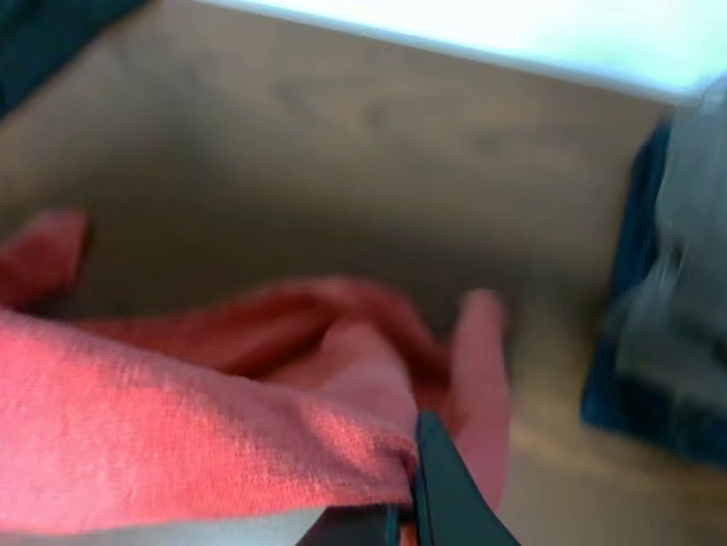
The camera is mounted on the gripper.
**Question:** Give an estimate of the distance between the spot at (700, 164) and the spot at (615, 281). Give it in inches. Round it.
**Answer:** 4 in

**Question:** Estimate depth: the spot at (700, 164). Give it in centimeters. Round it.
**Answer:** 33 cm

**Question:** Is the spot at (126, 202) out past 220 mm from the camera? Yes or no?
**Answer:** yes

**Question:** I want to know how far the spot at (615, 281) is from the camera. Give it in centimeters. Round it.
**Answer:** 36 cm

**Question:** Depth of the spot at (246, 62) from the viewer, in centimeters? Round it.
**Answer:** 51 cm

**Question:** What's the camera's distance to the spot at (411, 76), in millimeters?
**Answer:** 474 mm

